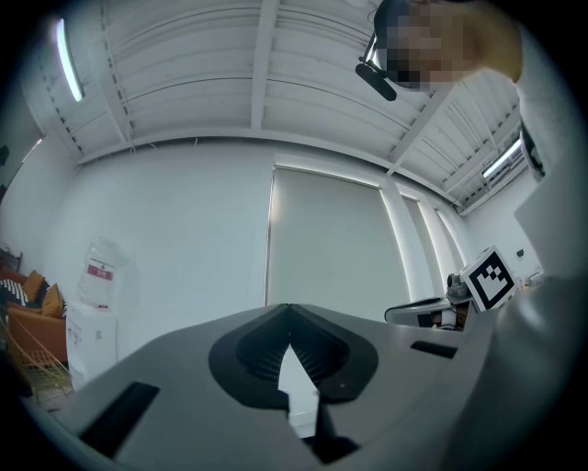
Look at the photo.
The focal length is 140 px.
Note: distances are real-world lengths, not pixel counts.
Q: how far is it point <283, 130> to point <326, 302>
A: around 72.5 inches
Q: What is the depth value of point <283, 130>?
A: around 55.1 inches
Q: Which is further off, point <179, 315> or point <326, 302>?
A: point <326, 302>
Q: In this picture, how far from the camera is point <338, 305>?
A: around 39.2 inches
Q: Which one is deeper in the image, point <404, 235> or point <250, 257>?
A: point <404, 235>
Q: Find the distance between point <293, 179> and the camera.
A: around 59.4 inches
Q: Length of the straight line joining point <404, 235> and point <250, 257>?
A: around 67.8 inches
